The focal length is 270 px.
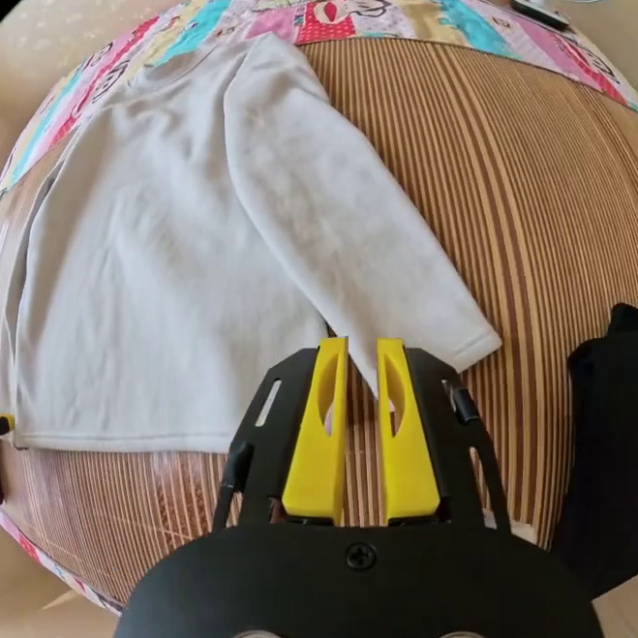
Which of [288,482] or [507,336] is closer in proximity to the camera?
[288,482]

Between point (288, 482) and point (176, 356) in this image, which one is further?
point (176, 356)

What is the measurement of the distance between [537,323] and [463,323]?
0.090 meters

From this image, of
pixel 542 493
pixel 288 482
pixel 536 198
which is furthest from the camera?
pixel 536 198

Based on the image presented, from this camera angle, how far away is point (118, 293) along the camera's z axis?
0.254 meters

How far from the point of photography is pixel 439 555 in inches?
1.42

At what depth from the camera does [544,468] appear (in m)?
0.167

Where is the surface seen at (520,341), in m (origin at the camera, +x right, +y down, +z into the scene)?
(0.179, 0.017, 0.197)

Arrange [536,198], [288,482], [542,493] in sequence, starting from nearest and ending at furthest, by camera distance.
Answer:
[288,482]
[542,493]
[536,198]

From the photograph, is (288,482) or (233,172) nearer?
(288,482)

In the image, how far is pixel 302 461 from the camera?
2.63 inches

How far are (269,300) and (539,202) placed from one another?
304mm

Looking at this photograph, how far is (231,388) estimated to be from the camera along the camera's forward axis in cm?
20.5

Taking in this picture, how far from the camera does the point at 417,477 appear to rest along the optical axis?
58 millimetres

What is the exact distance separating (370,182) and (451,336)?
5.92 inches

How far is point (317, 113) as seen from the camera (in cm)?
24.7

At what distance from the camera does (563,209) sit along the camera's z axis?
0.214m

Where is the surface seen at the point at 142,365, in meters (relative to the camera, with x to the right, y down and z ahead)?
(-0.171, 0.040, 0.230)

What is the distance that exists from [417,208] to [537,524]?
336 millimetres

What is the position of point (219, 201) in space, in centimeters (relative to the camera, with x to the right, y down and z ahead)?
(-10.0, -11.5, 24.8)

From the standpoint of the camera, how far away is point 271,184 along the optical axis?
0.232 metres

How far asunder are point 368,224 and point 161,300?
199mm

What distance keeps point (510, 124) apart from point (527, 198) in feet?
0.427
